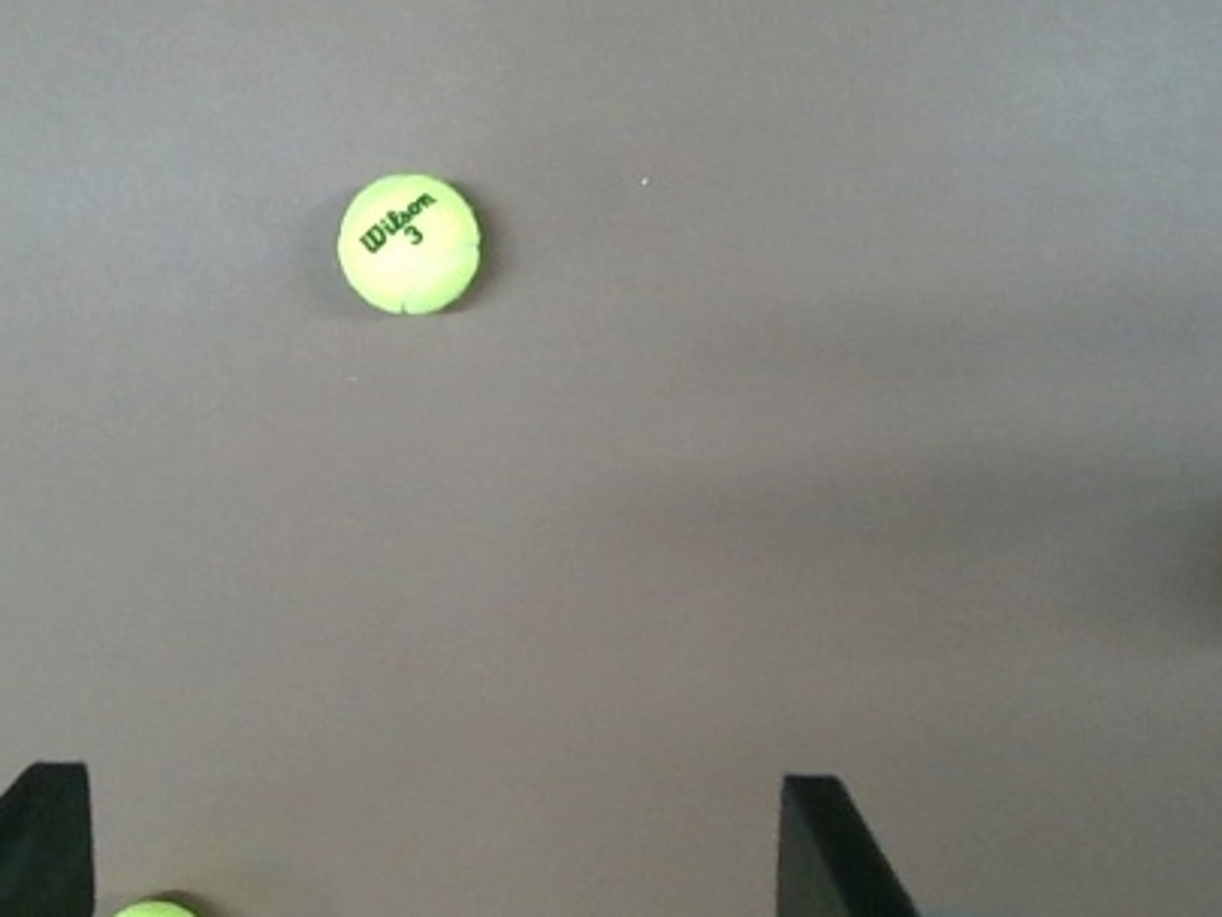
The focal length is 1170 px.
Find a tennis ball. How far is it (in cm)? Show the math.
Pixel: (411, 233)
Endpoints: (339, 244), (478, 244)
Size in the image = 478 - 339 = 139 px
Actual size ≈ 6.7 cm
Depth = focal length * actual size / size in the image = 1170 * 6.7 / 139 = 56.4 cm
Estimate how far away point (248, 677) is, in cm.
64.5
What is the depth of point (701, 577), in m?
0.630
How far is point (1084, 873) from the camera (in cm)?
64.6
